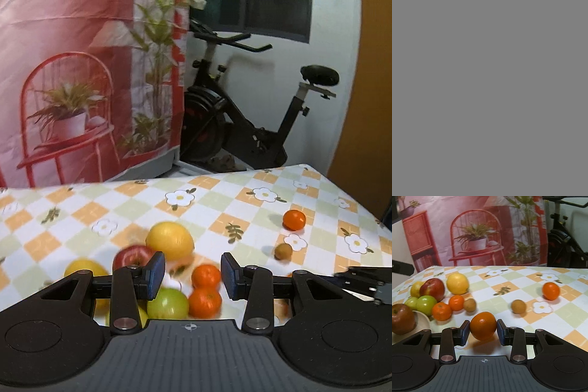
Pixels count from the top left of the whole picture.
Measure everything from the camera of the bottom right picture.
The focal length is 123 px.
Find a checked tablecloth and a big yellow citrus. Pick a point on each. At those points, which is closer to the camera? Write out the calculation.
Checked tablecloth: pixel (570, 310), depth ~ 18.5 cm
Big yellow citrus: pixel (457, 284), depth ~ 29.0 cm
Comparison: 18.5 < 29.0
Closer to the camera: checked tablecloth
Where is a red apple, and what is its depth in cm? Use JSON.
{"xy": [399, 319], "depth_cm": 18.2}
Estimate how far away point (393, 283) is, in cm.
108.5
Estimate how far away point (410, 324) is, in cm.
19.8
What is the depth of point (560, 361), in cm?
4.5
